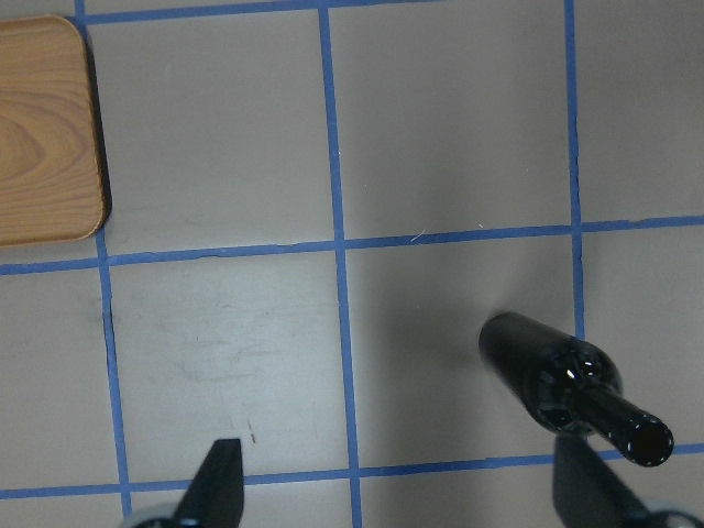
Please report the distance between the lens and the point at 466,153. In m, please. No need to be exact. Just the number. Answer: 0.51
Tell me if the point at 197,424 is beyond 0.74 m from the camera. Reply YES or NO. Answer: NO
Roughly how far is the point at 463,468 from the point at 127,240 in the actual scene, in m? No need to be exact. Just the number. Answer: 0.42
From the point at 111,424, how far is the point at 69,250, in m? No need to be exact. Just the number. Answer: 0.18
What is the distance between the camera and the point at 111,424, in m? No need to be exact. Just the number. Answer: 0.53
How far away does the point at 463,468 sit from the point where this was shot, in m? No need to be exact. Just the number. Answer: 0.53
Less than 0.2 m from the camera: is that where the point at 502,474 is? Reply YES or NO. Answer: NO
Quick one: depth of the point at 127,240, in m? No need to be exact. Just the number. Answer: 0.51
